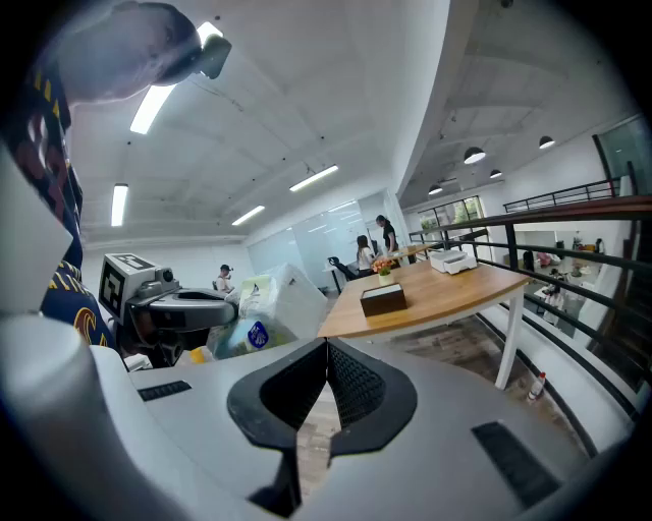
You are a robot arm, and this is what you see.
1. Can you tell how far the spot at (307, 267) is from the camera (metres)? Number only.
4.638
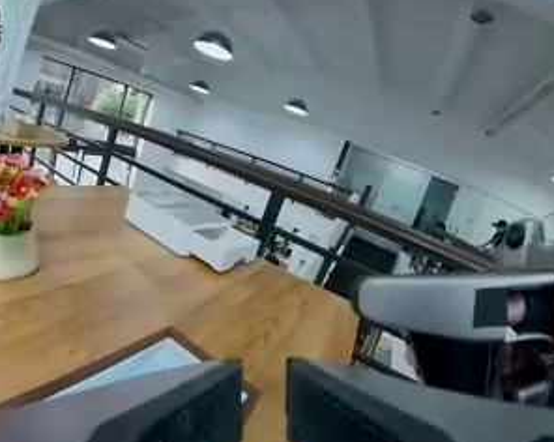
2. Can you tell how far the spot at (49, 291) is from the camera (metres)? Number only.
0.365
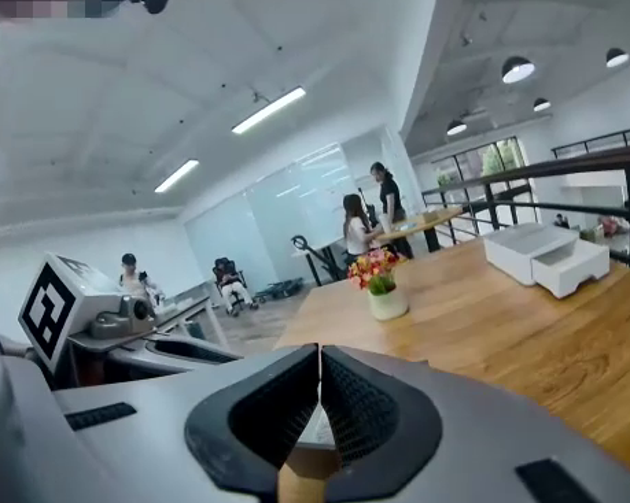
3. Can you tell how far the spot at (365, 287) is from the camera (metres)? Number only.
0.505
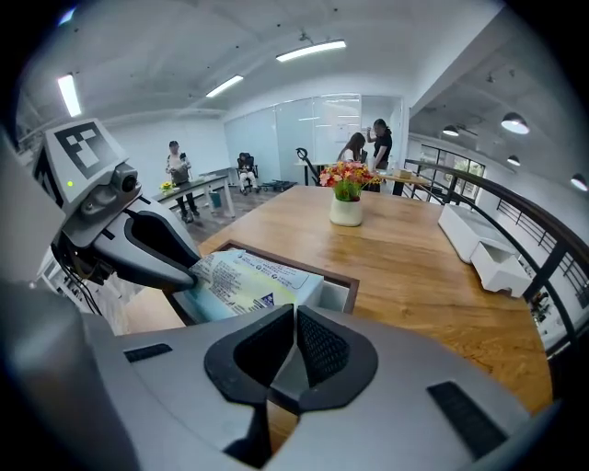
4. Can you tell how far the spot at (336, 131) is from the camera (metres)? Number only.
2.643
